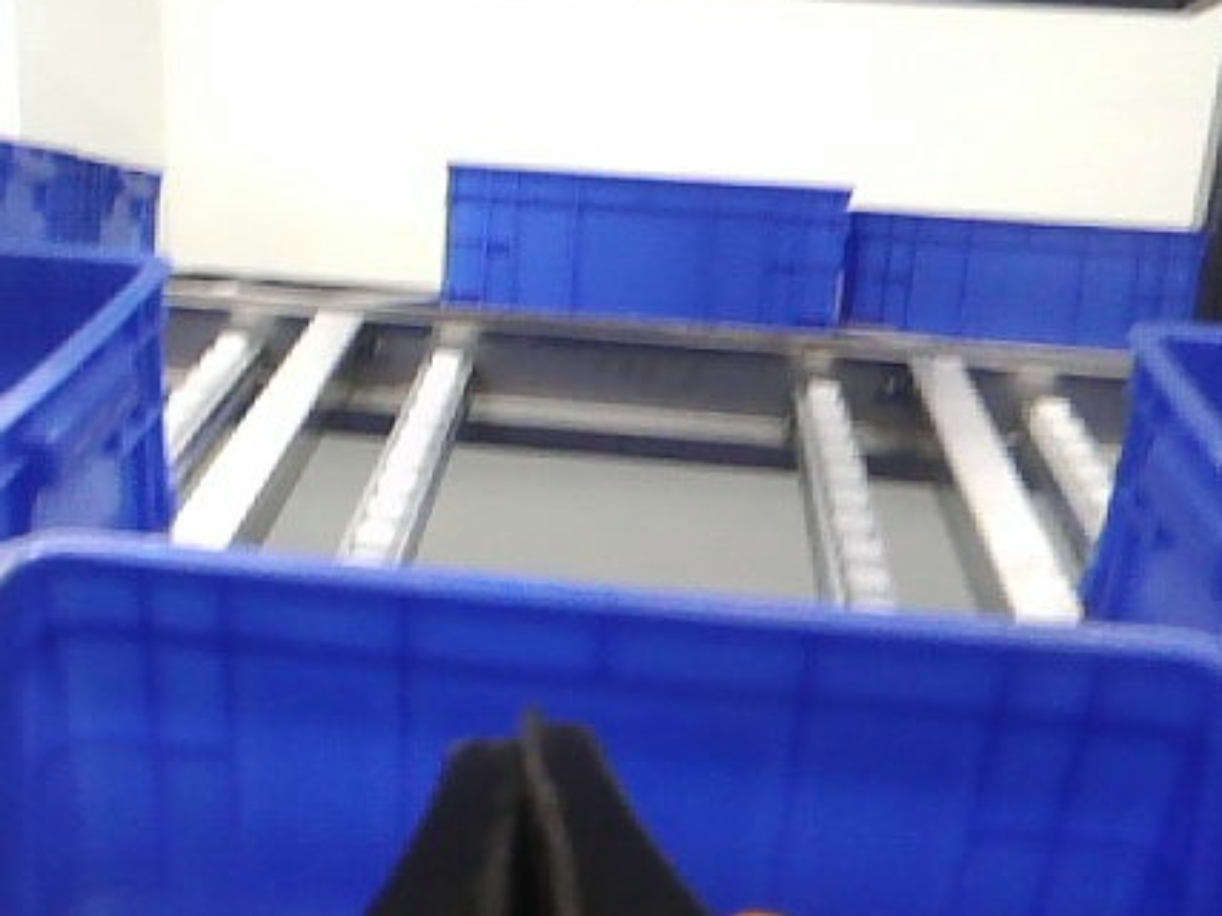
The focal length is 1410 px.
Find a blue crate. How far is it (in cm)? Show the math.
Pixel: (539, 241)
Endpoints: (449, 235), (843, 260)
Size in the image = sqrt((843 - 449)^2 + (260 - 235)^2) = 395 px
True size: about 41.9 cm
Distance = focal length * true size / size in the image = 1410 * 41.9 / 395 = 149.6 cm
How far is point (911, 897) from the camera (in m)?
0.513
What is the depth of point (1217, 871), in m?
0.453
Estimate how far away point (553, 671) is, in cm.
48.7
